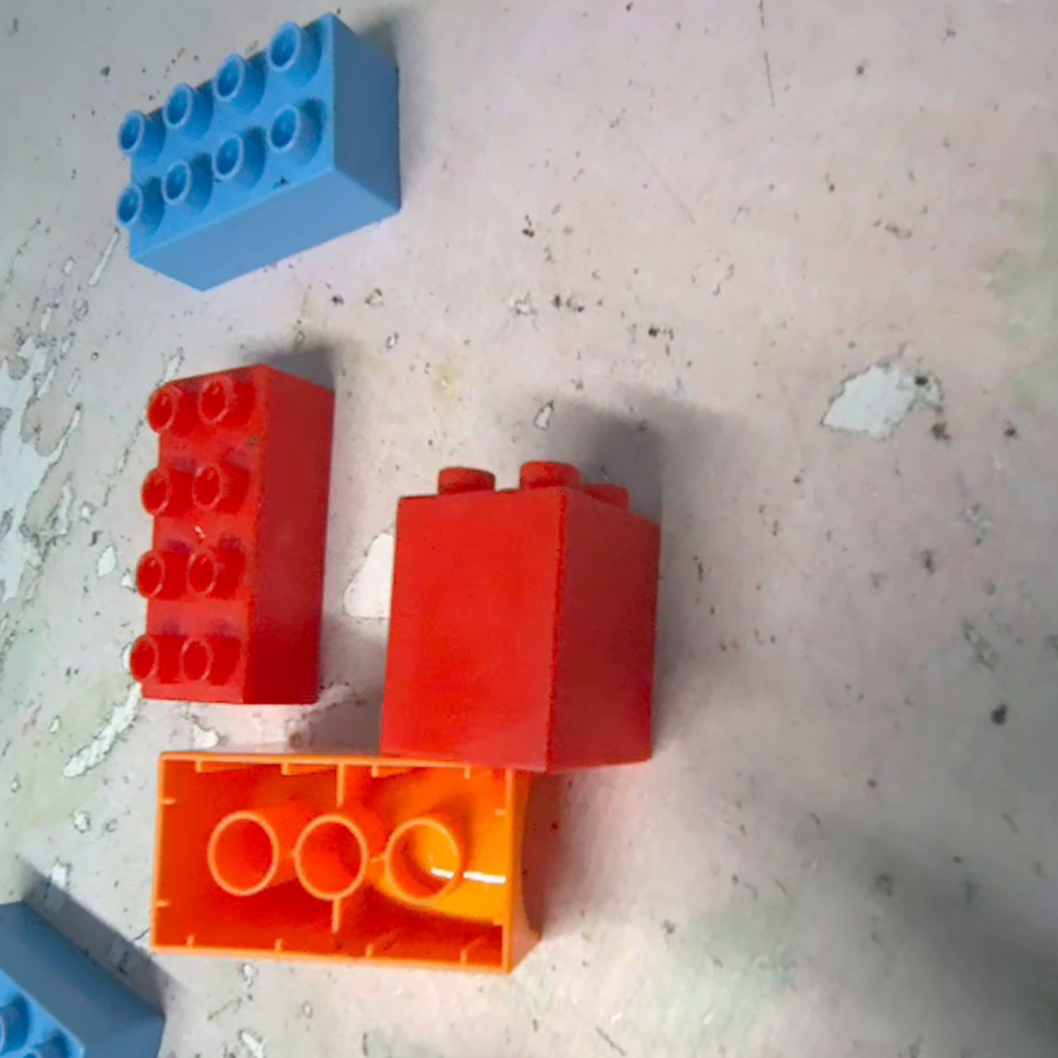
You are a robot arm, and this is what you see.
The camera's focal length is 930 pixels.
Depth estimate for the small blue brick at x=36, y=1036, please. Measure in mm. About 205 mm.
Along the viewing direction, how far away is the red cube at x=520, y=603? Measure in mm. Close to 135 mm.
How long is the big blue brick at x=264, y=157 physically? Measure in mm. My estimate is 69 mm.
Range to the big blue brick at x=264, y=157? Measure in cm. The camera is 19.1 cm from the big blue brick at x=264, y=157.
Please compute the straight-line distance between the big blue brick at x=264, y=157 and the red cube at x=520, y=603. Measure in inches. About 4.6 in apart.
